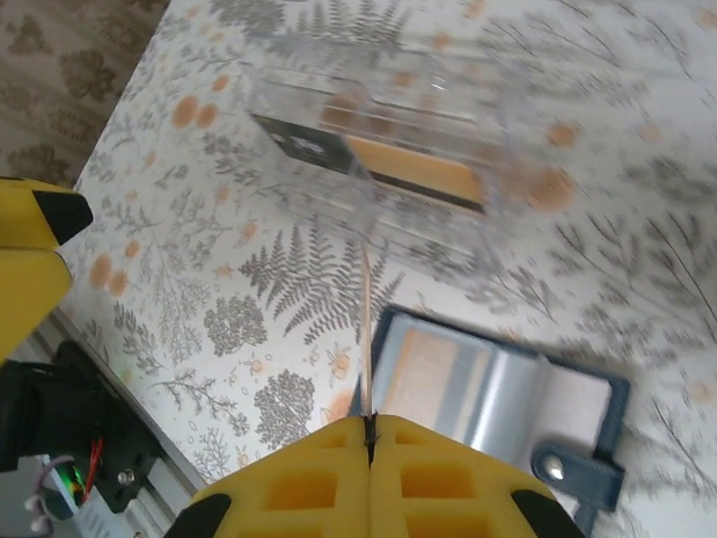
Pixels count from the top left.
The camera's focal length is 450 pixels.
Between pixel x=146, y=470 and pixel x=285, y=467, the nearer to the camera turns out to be pixel x=285, y=467.
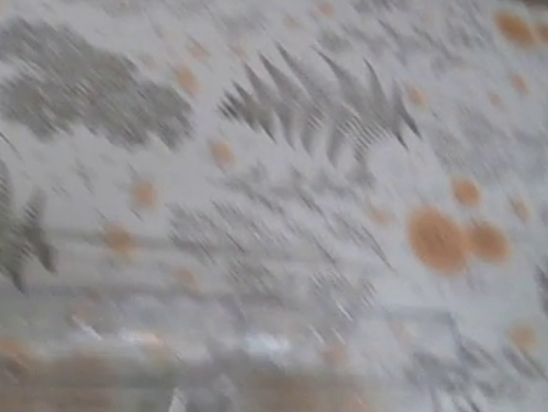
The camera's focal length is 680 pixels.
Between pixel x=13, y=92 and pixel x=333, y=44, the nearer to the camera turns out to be pixel x=13, y=92.
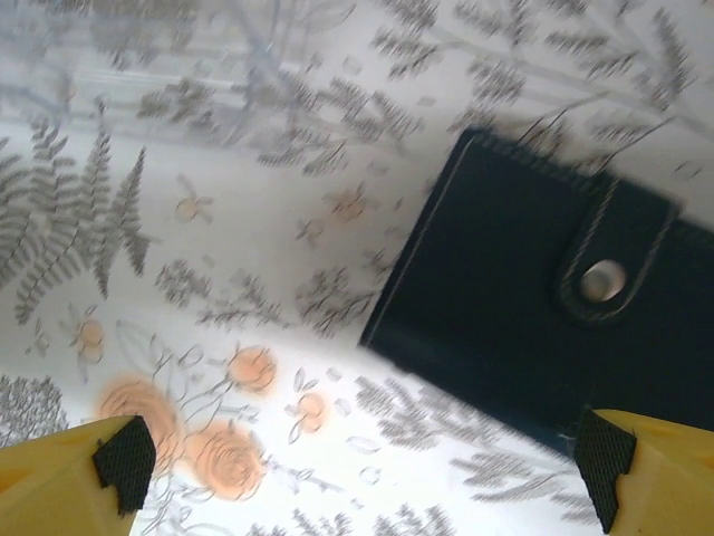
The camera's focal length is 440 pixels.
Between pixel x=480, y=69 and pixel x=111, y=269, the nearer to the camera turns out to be pixel x=480, y=69.
